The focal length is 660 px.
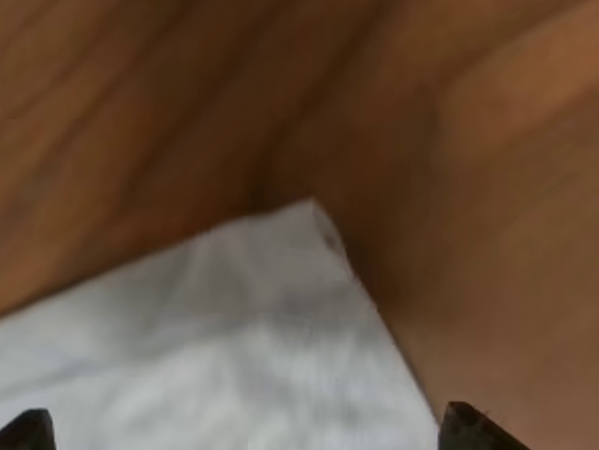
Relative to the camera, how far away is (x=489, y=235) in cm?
14.5

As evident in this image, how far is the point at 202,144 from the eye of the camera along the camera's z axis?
147 millimetres

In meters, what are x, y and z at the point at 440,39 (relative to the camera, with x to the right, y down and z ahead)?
(0.031, -0.041, 0.147)

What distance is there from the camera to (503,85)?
5.76 inches

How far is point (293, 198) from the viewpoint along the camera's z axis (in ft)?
0.481

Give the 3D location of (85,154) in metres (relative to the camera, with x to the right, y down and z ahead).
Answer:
(-0.050, -0.016, 0.148)

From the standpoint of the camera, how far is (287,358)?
5.73 inches

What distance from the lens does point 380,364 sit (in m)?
0.145

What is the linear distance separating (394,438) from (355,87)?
77 millimetres

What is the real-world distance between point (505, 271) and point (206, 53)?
8.2cm

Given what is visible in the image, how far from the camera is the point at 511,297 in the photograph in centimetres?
14.5

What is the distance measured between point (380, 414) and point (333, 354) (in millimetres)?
16

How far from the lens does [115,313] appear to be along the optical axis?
0.146 meters

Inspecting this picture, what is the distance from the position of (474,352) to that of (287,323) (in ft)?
0.134

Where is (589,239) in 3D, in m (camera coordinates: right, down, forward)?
(0.061, 0.003, 0.145)

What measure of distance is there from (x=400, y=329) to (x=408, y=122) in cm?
4.6

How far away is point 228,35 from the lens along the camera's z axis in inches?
5.81

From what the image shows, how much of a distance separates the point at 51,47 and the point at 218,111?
1.69 inches
